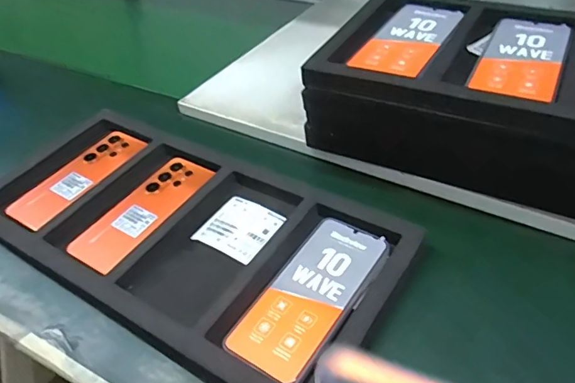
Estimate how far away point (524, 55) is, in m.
0.46
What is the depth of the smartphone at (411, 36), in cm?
50.3
